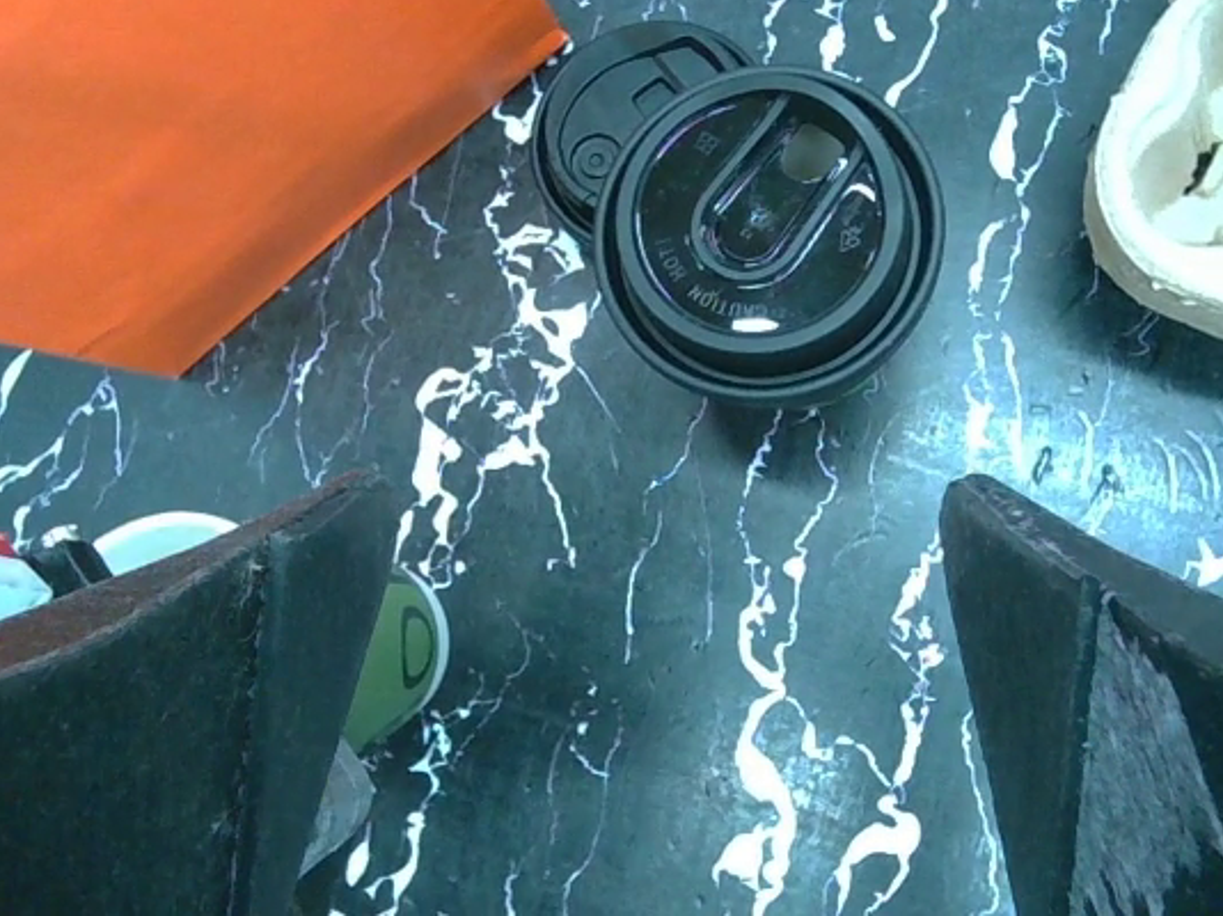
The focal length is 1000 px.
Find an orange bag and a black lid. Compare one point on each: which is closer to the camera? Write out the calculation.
Orange bag: pixel (127, 33), depth ≈ 25.8 cm
Black lid: pixel (646, 62), depth ≈ 34.4 cm
Depths: 25.8 < 34.4
Answer: orange bag
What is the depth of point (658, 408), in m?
0.361
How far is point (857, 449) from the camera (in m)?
0.346
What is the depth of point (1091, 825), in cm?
9.5
